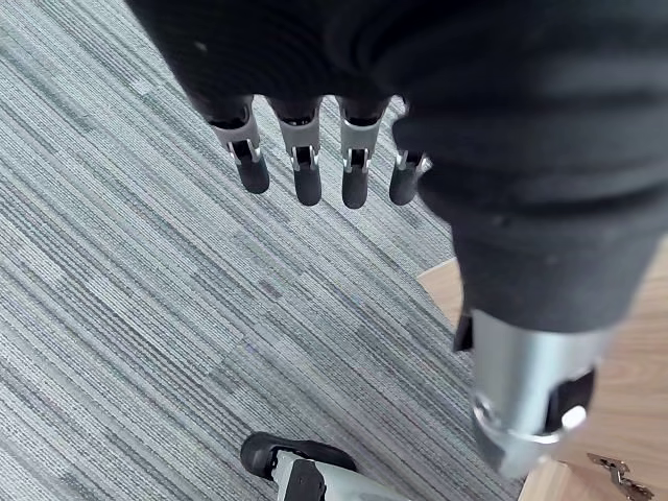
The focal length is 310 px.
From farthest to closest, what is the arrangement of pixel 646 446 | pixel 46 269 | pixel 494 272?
1. pixel 46 269
2. pixel 646 446
3. pixel 494 272

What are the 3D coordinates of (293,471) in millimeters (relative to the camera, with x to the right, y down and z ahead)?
(-59, 256, 383)

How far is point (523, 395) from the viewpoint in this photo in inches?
2.42

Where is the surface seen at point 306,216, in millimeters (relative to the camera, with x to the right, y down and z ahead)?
(-74, -87, 640)

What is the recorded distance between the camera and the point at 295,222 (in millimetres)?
628

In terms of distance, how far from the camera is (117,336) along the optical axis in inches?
19.09

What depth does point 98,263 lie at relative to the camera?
1.659 ft

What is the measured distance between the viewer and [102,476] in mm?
433

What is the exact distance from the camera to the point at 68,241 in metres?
0.50

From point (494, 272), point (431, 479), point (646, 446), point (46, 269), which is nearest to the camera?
point (494, 272)

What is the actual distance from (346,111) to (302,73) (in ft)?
0.18

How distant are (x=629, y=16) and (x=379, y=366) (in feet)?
1.98

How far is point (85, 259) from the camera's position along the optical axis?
50.2cm

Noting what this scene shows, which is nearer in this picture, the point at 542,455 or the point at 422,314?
the point at 542,455

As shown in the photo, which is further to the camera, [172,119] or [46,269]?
[172,119]

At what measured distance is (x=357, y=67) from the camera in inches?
2.41

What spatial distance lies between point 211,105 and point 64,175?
24.14 inches

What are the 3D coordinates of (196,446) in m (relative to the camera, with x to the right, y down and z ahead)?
(-0.219, 0.279, 0.475)

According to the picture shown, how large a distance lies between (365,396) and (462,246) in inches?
22.39

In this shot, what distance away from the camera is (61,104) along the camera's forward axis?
1.835 feet

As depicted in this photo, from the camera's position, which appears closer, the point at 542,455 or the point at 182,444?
the point at 542,455

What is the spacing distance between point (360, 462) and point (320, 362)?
6.89 inches

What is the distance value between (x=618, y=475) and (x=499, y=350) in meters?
0.66
